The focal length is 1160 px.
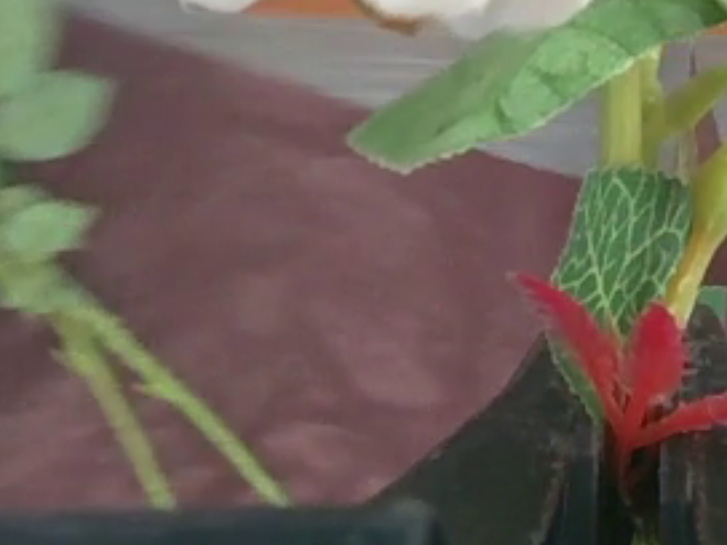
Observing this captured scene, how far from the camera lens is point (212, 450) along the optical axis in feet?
1.559

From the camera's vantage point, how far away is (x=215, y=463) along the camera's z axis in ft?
1.557

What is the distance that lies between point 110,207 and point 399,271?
11.6 centimetres

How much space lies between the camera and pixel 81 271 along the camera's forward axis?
0.480m

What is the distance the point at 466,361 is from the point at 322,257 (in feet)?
0.244

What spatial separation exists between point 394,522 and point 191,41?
48.8 cm

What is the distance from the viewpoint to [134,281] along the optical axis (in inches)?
19.03

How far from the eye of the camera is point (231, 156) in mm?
499

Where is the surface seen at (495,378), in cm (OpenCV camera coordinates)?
(5.8, 4.5, 50.0)

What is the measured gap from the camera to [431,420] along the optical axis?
0.491m

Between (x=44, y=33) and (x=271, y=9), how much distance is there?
0.094 meters

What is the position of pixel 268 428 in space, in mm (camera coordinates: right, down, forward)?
(-34, 61, 481)

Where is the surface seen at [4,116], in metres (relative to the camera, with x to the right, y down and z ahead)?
(-0.125, -0.057, 0.455)

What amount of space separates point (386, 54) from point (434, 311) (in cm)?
11.8

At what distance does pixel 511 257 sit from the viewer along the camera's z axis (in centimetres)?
51.0

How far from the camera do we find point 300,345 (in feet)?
1.608

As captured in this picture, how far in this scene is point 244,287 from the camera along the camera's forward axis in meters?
0.491
